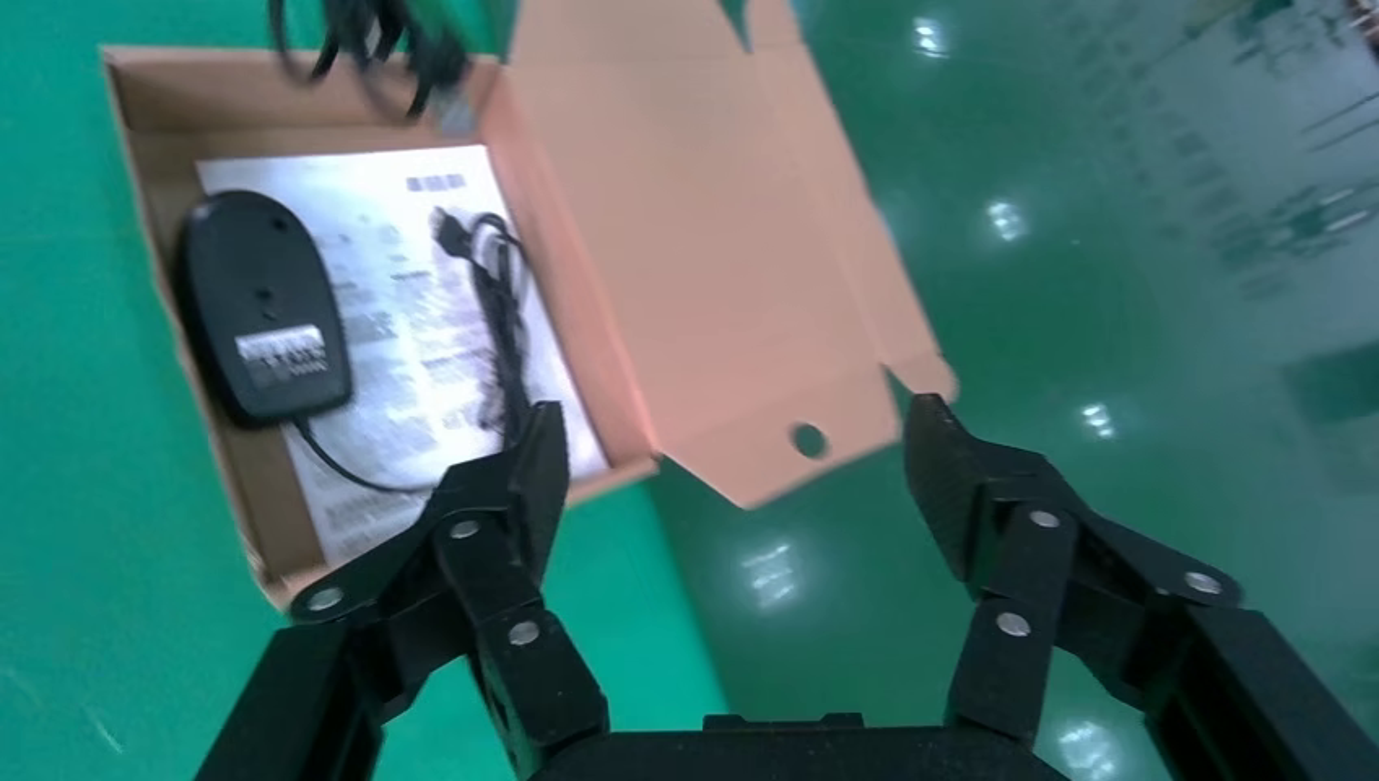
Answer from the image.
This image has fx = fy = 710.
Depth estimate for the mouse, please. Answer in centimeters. 29.7 cm
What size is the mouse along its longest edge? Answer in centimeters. 10.1 cm
